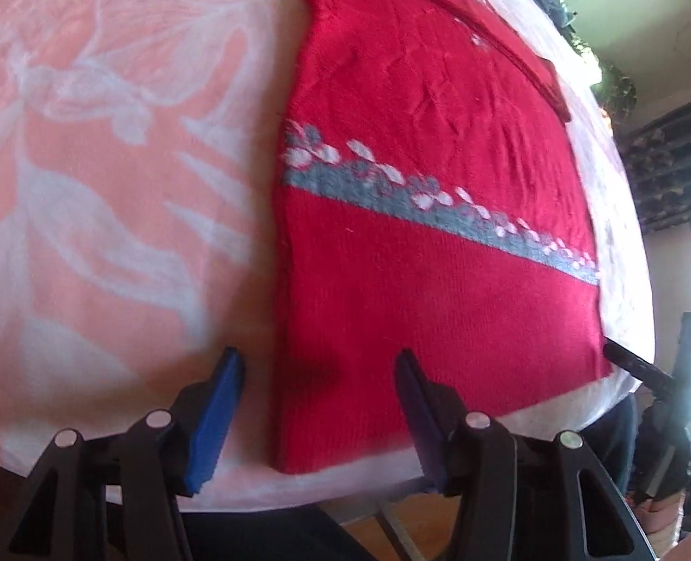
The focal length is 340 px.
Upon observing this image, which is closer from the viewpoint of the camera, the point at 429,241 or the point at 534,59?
the point at 429,241

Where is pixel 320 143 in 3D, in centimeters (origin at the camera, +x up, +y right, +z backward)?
(6.4, -1.1, -14.6)

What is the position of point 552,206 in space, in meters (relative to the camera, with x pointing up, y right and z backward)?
(0.071, 0.204, -0.278)

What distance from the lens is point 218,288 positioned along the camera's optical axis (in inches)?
4.59

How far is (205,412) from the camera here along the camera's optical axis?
0.257ft

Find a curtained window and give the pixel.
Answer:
(688,173)

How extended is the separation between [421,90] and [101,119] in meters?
0.190

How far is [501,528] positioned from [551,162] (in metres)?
0.374

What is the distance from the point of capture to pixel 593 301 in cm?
31.5

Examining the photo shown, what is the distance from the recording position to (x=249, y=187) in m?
0.129

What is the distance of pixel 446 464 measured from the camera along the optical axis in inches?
2.76

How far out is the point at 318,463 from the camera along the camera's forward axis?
0.396 ft

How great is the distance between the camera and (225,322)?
0.381 ft

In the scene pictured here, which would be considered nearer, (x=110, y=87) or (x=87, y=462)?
(x=87, y=462)

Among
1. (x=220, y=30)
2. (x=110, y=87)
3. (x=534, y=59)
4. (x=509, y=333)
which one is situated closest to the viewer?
(x=110, y=87)

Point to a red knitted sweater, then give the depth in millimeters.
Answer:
(427,147), 186 millimeters

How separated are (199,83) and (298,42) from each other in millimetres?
69

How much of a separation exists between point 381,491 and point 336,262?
0.394ft

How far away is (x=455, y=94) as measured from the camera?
0.219 meters
